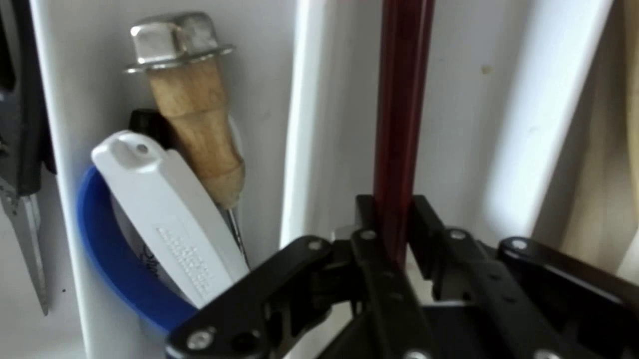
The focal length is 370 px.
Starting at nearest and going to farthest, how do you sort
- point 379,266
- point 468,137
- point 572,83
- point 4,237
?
point 379,266 < point 572,83 < point 468,137 < point 4,237

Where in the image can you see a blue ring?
[130, 284]

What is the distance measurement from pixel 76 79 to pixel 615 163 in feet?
0.724

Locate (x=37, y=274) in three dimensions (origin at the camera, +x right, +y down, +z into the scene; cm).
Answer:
(-16.1, 5.3, 20.8)

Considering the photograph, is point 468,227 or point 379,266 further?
point 468,227

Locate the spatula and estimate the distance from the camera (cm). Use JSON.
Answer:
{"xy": [404, 100], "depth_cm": 13.5}

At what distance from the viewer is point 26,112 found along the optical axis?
0.150 meters

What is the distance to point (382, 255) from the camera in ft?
0.363

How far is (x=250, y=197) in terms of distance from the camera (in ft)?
0.633

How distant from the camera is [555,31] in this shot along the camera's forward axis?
0.139 meters

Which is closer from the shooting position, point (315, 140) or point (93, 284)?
point (315, 140)

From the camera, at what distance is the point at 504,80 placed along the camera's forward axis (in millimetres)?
165

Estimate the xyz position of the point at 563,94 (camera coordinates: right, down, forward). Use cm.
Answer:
(8.8, -3.1, 13.3)

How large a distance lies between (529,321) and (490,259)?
0.030 metres

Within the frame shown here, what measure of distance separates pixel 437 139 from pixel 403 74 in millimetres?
59

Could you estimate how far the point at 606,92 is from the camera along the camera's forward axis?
151mm

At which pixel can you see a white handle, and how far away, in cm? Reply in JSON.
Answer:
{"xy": [174, 220], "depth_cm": 15.0}

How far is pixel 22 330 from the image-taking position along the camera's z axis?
0.230 metres

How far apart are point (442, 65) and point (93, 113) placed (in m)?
0.154

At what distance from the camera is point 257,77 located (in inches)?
6.73
